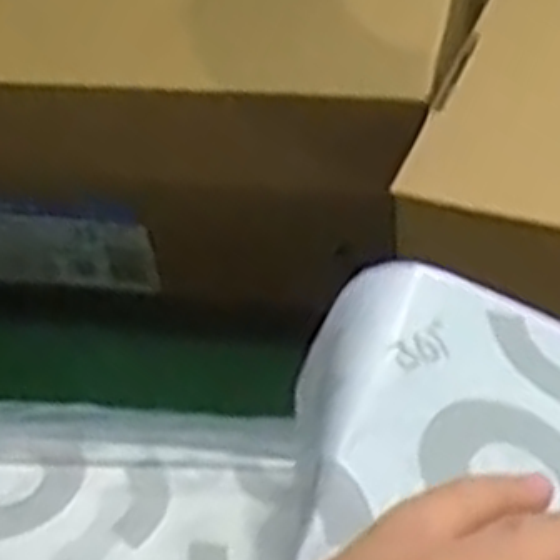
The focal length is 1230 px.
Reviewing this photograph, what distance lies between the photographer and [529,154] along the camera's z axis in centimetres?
39.7

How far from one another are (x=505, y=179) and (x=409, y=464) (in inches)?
5.52

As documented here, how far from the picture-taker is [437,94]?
42.2 cm

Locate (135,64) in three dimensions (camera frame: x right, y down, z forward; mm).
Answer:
(-53, -80, 466)

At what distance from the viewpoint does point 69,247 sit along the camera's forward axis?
0.517m

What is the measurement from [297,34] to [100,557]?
8.31 inches

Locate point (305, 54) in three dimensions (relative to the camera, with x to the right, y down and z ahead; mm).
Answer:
(10, -83, 458)

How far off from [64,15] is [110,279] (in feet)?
0.370

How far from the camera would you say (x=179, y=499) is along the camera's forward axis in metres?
0.373

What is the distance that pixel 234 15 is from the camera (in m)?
0.477

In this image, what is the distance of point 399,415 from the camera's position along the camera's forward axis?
288 millimetres

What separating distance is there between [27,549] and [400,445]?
0.449ft

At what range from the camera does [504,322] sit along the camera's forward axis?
12.64 inches

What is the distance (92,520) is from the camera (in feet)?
1.214

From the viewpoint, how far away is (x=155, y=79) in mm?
461

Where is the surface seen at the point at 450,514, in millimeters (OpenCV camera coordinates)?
(35, 48, 251)

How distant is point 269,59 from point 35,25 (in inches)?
3.65
